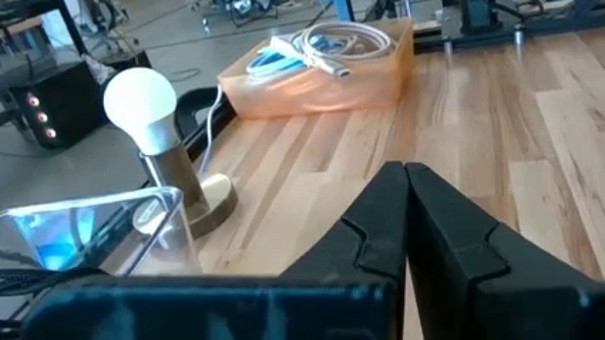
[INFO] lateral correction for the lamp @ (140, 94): left
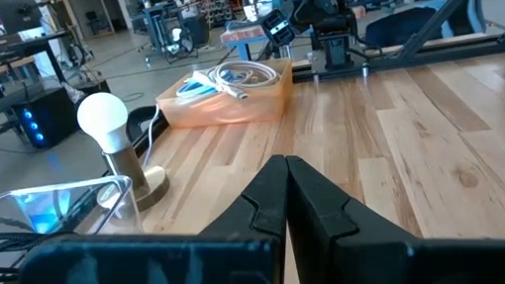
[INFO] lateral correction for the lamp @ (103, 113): left
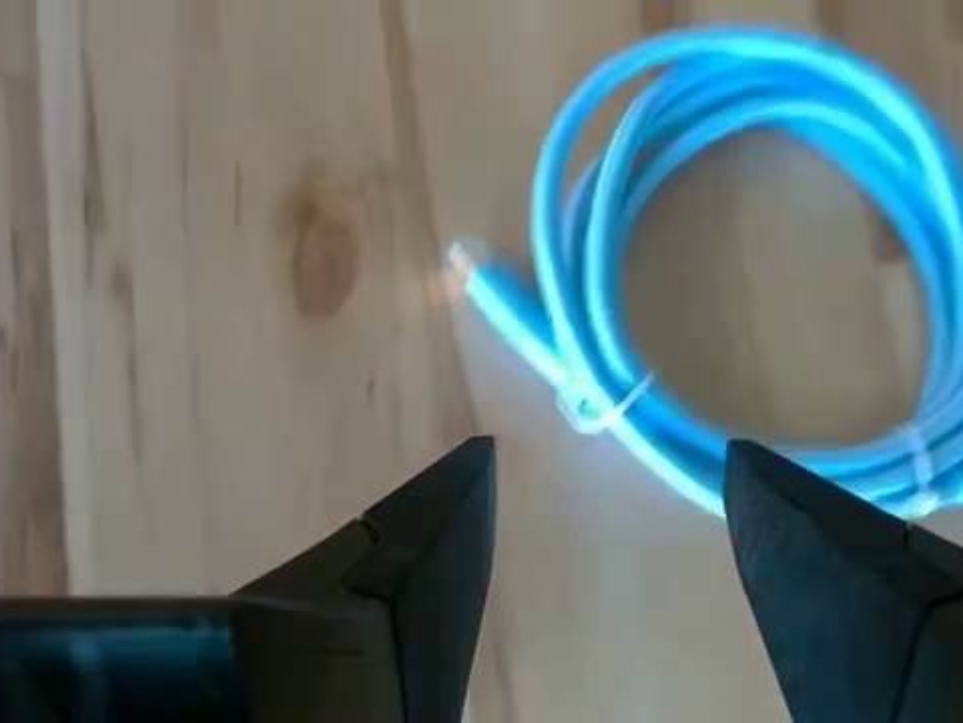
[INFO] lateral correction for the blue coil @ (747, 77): right
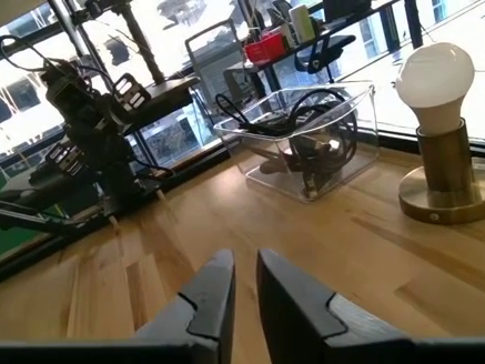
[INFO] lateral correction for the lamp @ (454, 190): right
